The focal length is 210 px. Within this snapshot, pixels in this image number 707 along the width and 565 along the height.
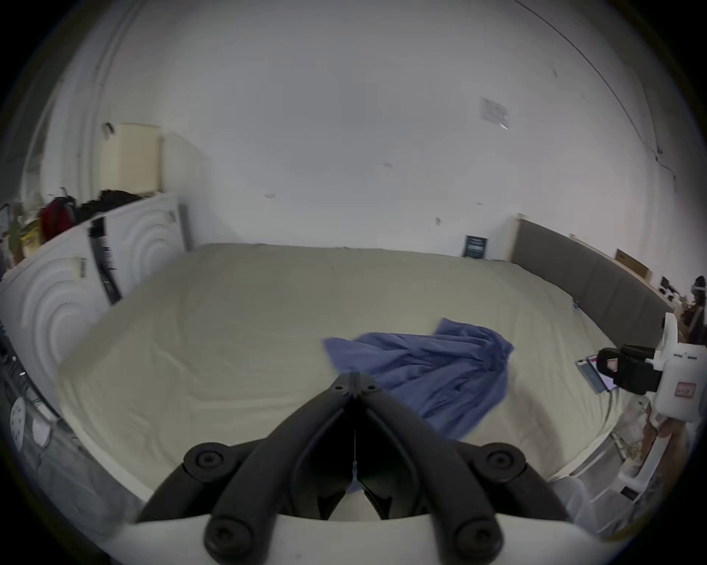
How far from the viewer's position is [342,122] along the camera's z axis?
2.994 ft

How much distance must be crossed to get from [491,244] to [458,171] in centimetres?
51.9

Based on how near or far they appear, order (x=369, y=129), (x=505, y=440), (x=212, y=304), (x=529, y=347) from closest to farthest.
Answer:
(x=505, y=440), (x=529, y=347), (x=212, y=304), (x=369, y=129)

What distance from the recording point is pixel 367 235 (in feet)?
3.864

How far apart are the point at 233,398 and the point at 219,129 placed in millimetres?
1431

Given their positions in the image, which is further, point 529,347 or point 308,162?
point 308,162

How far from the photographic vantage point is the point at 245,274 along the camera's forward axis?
80.6cm

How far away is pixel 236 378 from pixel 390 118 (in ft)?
4.252

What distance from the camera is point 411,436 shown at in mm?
55

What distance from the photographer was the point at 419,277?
0.884m

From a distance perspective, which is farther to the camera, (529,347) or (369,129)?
(369,129)

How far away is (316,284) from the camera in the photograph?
2.529ft

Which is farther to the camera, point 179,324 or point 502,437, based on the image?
point 179,324

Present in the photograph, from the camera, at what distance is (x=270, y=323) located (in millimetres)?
532

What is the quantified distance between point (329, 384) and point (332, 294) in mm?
365

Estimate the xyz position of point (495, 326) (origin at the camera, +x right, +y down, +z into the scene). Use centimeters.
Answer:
(44.3, 13.6, 55.3)

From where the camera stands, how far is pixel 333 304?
64.7 centimetres

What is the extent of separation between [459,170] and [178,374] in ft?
4.866

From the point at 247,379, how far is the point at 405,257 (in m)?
0.969

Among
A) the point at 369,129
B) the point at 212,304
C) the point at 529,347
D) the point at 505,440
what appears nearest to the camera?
the point at 505,440

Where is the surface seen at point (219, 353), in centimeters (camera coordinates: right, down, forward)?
(-31.6, 16.5, 41.0)

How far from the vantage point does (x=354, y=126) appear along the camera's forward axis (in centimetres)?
92.3

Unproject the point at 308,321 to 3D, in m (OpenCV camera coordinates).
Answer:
(-0.124, 0.104, 0.558)
